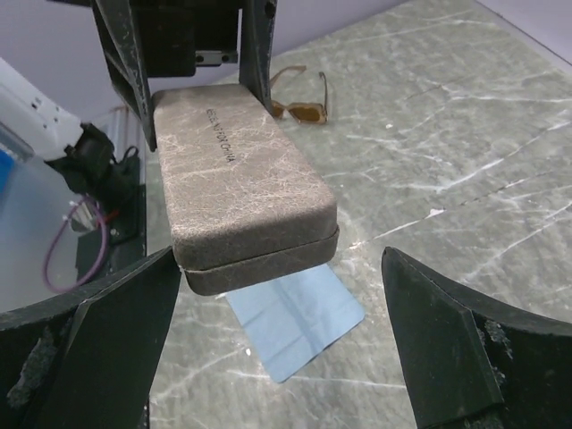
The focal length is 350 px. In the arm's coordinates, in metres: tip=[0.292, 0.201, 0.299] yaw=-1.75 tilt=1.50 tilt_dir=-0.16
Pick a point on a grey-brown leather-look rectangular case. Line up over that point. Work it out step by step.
Grey-brown leather-look rectangular case: at (253, 214)
Where the gripper would land: (280, 256)
Offset right in the image ≈ -0.002 m
Offset up in the image ≈ 0.003 m
Image right, in the arm's axes = (cos(yaw), sin(yaw)) = (cos(-1.75), sin(-1.75)) = (-0.178, -0.984)
Image up, in the arm's axes = (-sin(yaw), cos(yaw)) = (0.984, -0.178)
Move = offset right · image right + offset up · image up = -0.002 · (-0.178, -0.984) + 0.003 · (0.984, -0.178) = (0.003, 0.001) m
Goal = tip + move = (0.292, 0.201) + (0.003, 0.001) = (0.295, 0.202) m
Distance to move = √(0.003² + 0.001²) = 0.003 m
Lined up before moving (within 0.02 m)? 0.003 < 0.02, so yes
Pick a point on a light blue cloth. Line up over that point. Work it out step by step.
Light blue cloth: at (292, 315)
Where the gripper would land: (280, 256)
Offset right in the image ≈ -0.070 m (measured in the arm's xy plane; from this camera angle, the point appears right of the landing spot)
Offset up in the image ≈ 0.080 m (measured in the arm's xy plane; from this camera angle, the point appears below the landing spot)
Image right, in the arm's axes = (cos(yaw), sin(yaw)) = (cos(-1.75), sin(-1.75)) = (-0.178, -0.984)
Image up, in the arm's axes = (-sin(yaw), cos(yaw)) = (0.984, -0.178)
Move = offset right · image right + offset up · image up = -0.070 · (-0.178, -0.984) + 0.080 · (0.984, -0.178) = (0.091, 0.055) m
Goal = tip + move = (0.292, 0.201) + (0.091, 0.055) = (0.383, 0.256) m
Distance to move = √(0.091² + 0.055²) = 0.106 m
Lined up before moving (within 0.02 m)? 0.106 ≥ 0.02, so no
